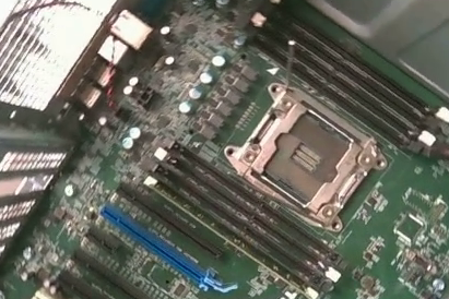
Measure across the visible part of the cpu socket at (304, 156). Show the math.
True size ≈ 8.4 cm
Edge pixels: (258, 125), (355, 190)
Size in pixels = √((355 − 258)² + (190 − 125)²) = 117 px
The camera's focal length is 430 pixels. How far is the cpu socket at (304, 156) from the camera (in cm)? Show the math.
Distance = focal length × true size / size in pixels = 430 × 8.4 / 117 = 30.9 cm
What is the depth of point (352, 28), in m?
0.31
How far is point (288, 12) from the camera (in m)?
0.31
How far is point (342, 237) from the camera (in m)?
0.32
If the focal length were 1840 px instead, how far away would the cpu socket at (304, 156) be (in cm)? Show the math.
Distance = focal length × true size / size in pixels = 1840 × 8.4 / 117 = 132.1 cm
